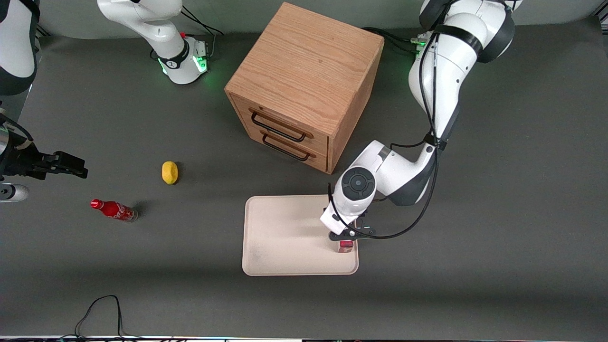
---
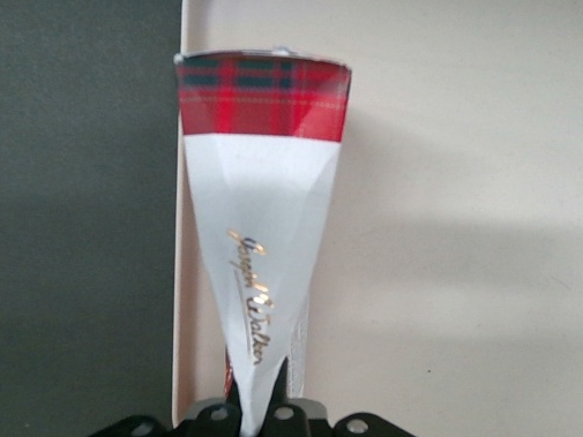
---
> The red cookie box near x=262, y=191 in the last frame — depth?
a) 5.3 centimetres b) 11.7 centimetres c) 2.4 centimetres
b
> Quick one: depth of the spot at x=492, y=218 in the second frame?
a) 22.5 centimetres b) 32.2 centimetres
a
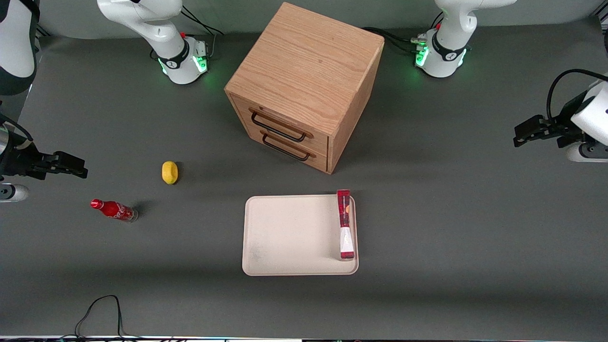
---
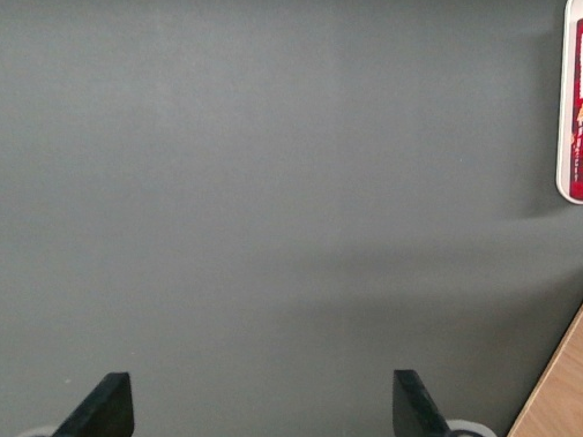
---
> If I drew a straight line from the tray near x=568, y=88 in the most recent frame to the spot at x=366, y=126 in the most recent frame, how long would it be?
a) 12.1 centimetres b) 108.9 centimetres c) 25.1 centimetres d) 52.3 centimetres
c
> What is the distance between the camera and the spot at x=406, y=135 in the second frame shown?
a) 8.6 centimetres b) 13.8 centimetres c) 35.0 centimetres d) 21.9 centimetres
d
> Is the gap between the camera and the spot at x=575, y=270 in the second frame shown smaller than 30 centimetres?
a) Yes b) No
a
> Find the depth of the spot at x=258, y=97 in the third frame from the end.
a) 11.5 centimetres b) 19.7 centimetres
a
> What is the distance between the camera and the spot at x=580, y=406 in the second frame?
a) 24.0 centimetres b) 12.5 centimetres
a
